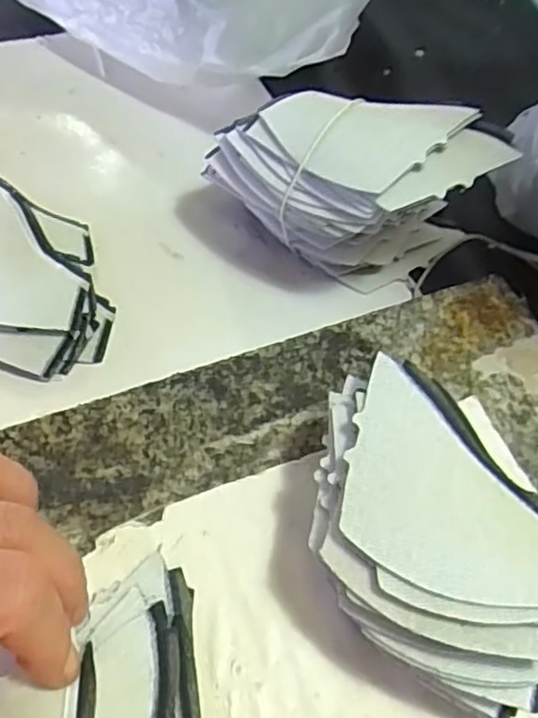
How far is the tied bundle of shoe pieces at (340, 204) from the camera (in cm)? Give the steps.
Edges: (205, 156), (519, 156)
Physical span ≈ 15.5 cm
Span in pixels = 519 - 205 = 314 px
Focal length ≈ 660 px
Depth = focal length × physical span / span in pixels = 660 × 15.5 / 314 = 32.6 cm
